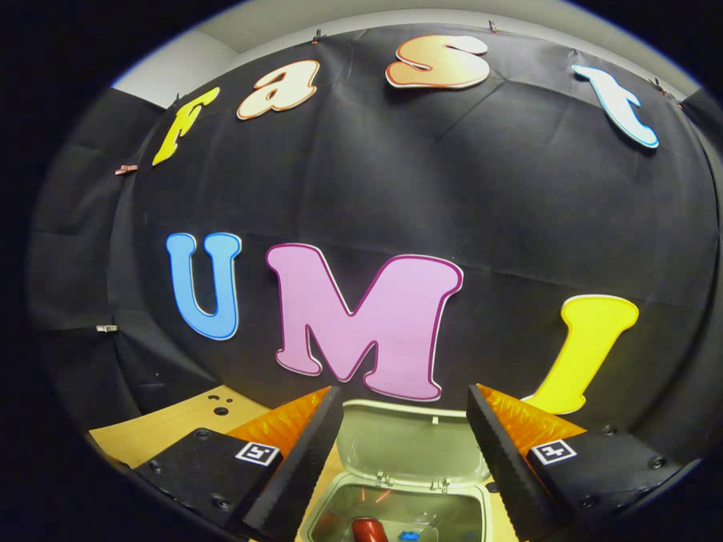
Is the surface at (563,196) less than 16 cm from the camera? True or false? false
Which of the surface at (452,438) and the surface at (574,238) is the camera farther from? the surface at (574,238)
For this image, determine the depth of the surface at (537,316). [centimetres] 30.4 cm
Please give distance of the surface at (452,438) from the surface at (574,238). [centimetres] 32.8 cm
